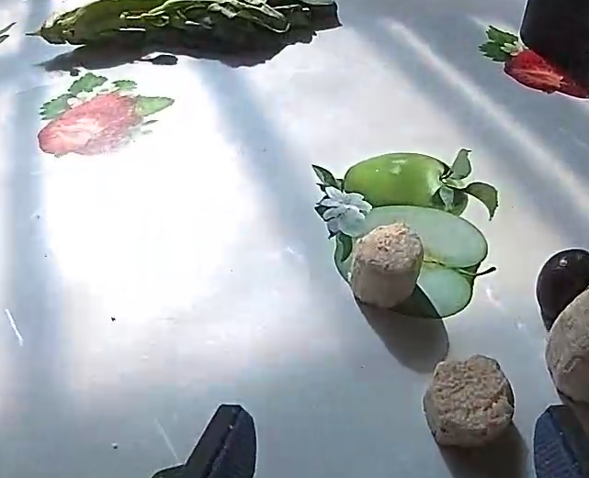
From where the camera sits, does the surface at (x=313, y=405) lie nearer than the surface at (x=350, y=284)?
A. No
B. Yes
B
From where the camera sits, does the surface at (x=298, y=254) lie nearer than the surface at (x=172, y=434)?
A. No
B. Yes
A
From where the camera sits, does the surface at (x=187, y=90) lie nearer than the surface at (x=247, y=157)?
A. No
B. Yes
A
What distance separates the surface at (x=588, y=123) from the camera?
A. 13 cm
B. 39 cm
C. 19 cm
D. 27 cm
D
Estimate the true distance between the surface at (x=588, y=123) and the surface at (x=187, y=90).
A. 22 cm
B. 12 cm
A
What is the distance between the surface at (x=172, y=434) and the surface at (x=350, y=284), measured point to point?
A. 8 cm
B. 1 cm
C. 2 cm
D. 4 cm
A
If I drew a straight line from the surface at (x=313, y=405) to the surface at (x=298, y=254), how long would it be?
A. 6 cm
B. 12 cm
A
